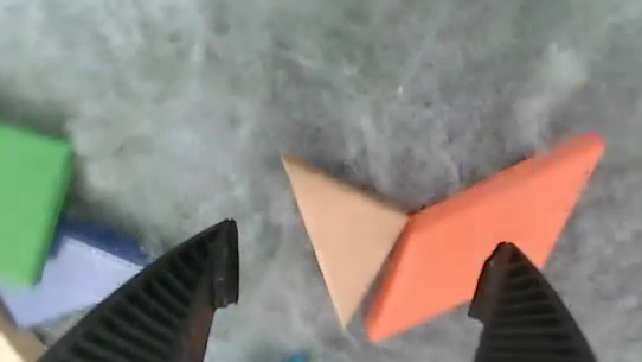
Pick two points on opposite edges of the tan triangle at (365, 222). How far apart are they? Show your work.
Real size ≈ 2.5 cm
Endpoints: (312, 242), (401, 210)
Size in the image = √((401 − 312)² + (242 − 210)²) = 95 px
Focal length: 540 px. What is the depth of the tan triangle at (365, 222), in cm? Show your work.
Depth = focal length × real size / size in the image = 540 × 2.5 / 95 = 14.2 cm
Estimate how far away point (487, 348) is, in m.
0.090
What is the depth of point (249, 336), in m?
0.156
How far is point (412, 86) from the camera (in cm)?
12.8
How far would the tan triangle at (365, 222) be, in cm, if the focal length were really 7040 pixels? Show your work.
Depth = focal length × real size / size in the image = 7040 × 2.5 / 95 = 185.3 cm
